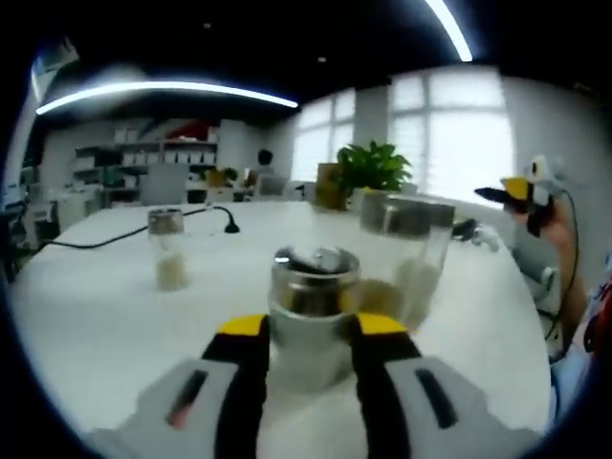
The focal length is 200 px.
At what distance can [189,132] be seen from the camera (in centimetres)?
382.1

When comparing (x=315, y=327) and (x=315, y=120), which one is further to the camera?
(x=315, y=120)

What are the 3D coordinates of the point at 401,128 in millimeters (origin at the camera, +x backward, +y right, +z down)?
(-2258, 1201, -1327)

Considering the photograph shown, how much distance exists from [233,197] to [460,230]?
287.5 cm

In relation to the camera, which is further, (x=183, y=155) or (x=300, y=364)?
(x=183, y=155)

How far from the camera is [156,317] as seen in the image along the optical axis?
129 mm

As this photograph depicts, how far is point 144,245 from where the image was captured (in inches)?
11.16

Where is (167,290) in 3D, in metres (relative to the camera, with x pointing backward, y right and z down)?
(-0.176, -0.164, 0.072)

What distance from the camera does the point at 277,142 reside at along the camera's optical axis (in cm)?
485.3

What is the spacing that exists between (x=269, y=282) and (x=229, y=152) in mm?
5182

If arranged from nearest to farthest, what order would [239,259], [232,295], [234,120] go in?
[232,295] < [239,259] < [234,120]

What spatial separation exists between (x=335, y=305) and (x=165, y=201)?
181.1 cm

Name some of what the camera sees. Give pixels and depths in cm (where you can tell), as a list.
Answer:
- shiny metal cap [314,263]: 9.1 cm
- white table [96,316]
- seasoning bottle [313,306]: 7.9 cm
- bigger jar [406,258]: 11.3 cm

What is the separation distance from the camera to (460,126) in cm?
161.0

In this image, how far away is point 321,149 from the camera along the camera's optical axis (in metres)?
3.547

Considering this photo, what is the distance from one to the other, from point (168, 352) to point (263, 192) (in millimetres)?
2527

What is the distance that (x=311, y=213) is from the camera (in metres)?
0.853

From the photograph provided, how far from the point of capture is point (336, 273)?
8.2 centimetres
